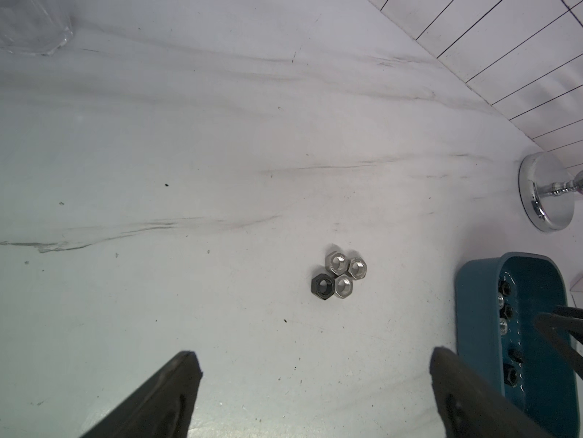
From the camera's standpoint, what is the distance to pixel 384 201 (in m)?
0.324

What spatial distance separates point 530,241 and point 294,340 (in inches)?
18.85

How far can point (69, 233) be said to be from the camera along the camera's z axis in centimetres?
20.7

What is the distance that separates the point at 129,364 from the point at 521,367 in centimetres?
51.6

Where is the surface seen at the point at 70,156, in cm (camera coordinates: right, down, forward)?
(-18.3, -4.8, 21.4)

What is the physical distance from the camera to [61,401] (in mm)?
192

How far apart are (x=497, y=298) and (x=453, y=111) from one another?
29.0 cm

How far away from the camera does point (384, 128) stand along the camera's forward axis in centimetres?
34.3

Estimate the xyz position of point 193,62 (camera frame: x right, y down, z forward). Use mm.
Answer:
(-101, -151, 261)

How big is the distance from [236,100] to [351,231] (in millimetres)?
193

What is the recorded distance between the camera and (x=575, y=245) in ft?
1.593

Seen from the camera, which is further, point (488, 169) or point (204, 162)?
point (488, 169)

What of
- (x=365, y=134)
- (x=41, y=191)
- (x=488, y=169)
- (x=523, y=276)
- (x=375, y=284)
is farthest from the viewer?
(x=488, y=169)

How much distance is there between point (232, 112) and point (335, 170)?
133mm

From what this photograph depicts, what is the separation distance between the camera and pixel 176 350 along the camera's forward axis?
0.723ft

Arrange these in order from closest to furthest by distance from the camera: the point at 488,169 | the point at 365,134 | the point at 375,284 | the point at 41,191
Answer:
the point at 41,191 → the point at 375,284 → the point at 365,134 → the point at 488,169

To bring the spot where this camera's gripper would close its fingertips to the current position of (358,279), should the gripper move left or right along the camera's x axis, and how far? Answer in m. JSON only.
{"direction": "right", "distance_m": 0.074}

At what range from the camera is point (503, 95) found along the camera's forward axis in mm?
424

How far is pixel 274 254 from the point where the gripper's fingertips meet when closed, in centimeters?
17.0

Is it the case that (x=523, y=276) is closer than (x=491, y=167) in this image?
Yes

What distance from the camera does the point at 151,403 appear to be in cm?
6.9

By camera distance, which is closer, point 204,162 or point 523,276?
point 204,162

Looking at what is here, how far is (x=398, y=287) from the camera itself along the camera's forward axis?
313 millimetres

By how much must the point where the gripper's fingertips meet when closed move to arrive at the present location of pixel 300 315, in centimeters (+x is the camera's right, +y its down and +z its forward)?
(0.5, 4.6, 16.8)

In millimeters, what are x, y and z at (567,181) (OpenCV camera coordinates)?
(544, -70, 453)

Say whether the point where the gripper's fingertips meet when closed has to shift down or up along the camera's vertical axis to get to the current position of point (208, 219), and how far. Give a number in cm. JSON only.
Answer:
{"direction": "up", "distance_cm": 5.0}

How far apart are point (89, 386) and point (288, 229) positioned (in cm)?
20.3
